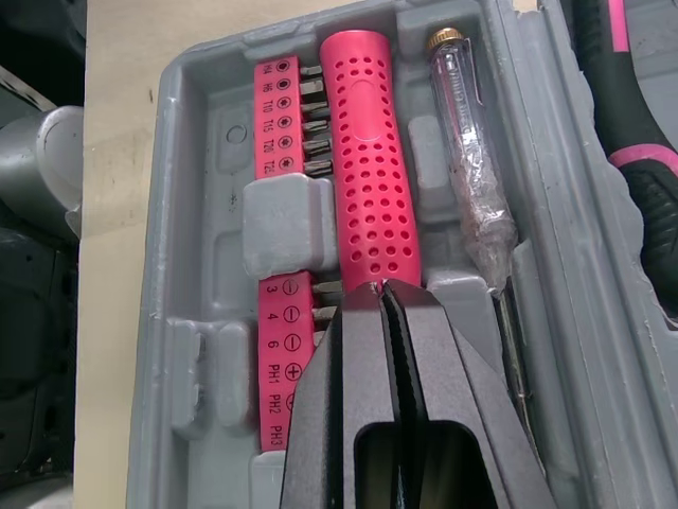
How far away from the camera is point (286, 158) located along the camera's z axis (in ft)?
0.437

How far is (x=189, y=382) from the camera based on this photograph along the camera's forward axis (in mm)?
121

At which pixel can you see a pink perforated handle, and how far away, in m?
(364,159), 0.122 m

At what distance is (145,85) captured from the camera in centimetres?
18.2

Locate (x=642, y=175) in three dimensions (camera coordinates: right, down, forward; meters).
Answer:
(0.077, -0.021, 0.108)

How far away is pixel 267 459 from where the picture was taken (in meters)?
0.109

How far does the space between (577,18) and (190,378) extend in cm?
15.6

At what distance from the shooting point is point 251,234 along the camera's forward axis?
12.5 centimetres

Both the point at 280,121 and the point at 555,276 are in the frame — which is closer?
the point at 555,276

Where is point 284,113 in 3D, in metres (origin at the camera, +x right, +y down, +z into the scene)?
(-0.020, -0.047, 0.140)

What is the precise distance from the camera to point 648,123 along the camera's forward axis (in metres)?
0.111

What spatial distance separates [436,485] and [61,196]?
280mm

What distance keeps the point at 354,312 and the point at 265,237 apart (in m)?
0.054

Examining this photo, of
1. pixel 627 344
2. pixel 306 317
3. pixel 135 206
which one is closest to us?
pixel 627 344

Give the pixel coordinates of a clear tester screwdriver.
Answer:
(466, 159)

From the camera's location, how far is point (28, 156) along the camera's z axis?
251 mm

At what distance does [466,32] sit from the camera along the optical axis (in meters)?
0.136

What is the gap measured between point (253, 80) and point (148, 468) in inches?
5.09

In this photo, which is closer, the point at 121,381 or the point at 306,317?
the point at 306,317
